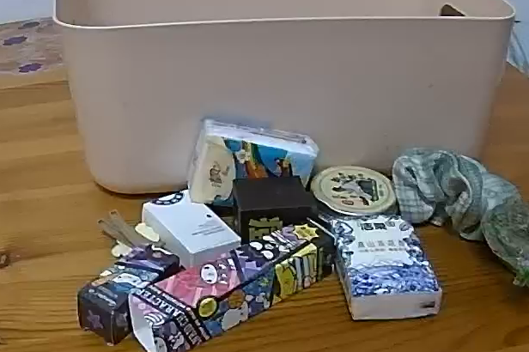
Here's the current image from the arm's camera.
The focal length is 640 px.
From the look of it, the black box at 270,205 is thirty-four centimetres from the camera.
The real width of the long colourful cartoon box at 174,313 is roughly three centimetres.
In reality, the black box at 270,205 is four centimetres wide.
